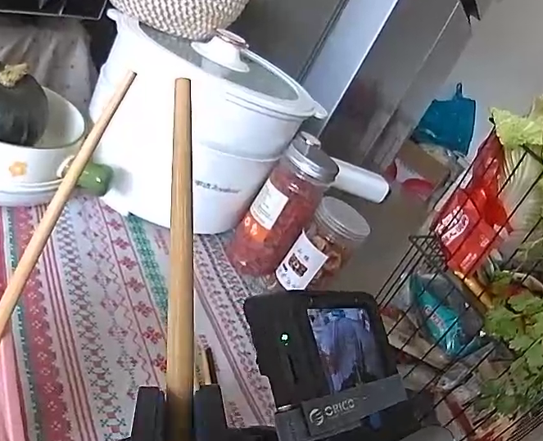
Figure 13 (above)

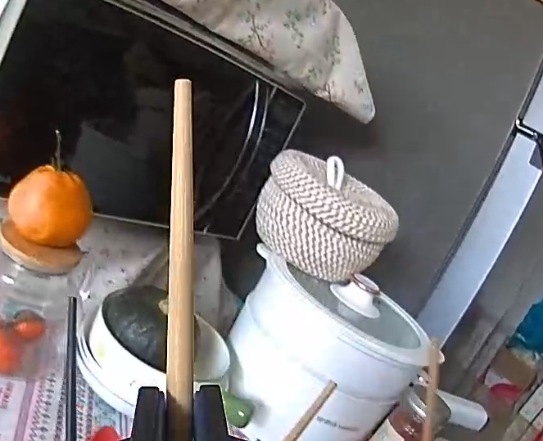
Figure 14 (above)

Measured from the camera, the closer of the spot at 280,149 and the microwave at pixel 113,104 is the microwave at pixel 113,104.
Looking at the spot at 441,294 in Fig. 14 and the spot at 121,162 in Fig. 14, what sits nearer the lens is the spot at 121,162 in Fig. 14.
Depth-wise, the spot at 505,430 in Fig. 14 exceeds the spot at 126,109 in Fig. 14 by 171.4 cm.
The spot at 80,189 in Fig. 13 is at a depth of 52.5 cm.
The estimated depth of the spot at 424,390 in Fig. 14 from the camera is 54.0 cm.
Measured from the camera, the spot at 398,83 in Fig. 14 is 88.8 cm away.
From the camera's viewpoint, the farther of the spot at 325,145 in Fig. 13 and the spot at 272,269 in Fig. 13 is the spot at 325,145 in Fig. 13.
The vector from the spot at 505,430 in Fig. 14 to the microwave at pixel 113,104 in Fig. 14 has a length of 254.6 cm.
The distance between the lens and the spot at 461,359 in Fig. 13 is 62.2 cm.
